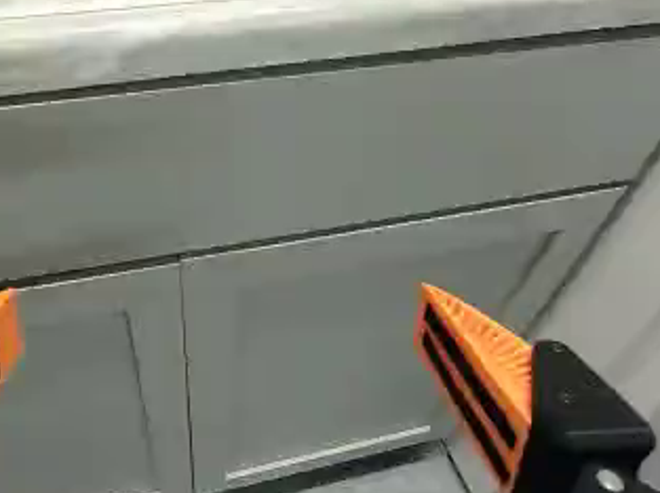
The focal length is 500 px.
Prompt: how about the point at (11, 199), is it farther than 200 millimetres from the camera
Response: yes

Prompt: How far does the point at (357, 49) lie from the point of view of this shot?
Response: 325 millimetres

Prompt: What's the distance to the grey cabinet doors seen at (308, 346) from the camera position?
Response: 641 millimetres

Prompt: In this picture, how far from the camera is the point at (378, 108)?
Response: 372 millimetres

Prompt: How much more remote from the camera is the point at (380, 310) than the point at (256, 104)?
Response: 302 millimetres

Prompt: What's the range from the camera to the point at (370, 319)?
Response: 637 millimetres

